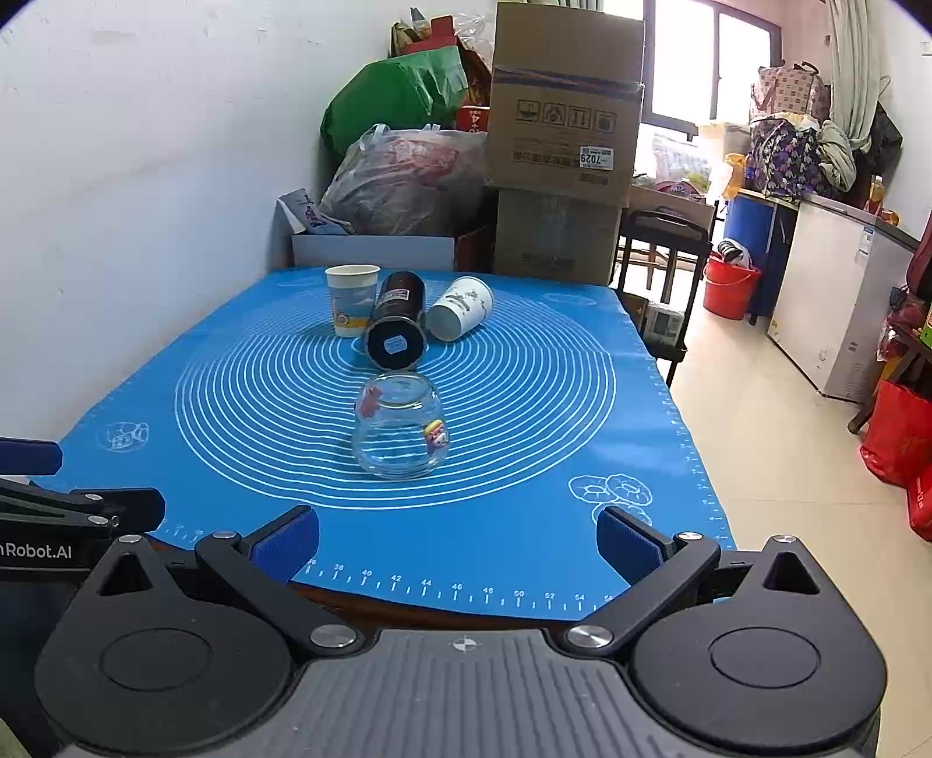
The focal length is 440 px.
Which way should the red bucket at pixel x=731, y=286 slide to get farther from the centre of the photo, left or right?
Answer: right
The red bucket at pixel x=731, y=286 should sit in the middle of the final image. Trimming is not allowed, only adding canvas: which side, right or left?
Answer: right
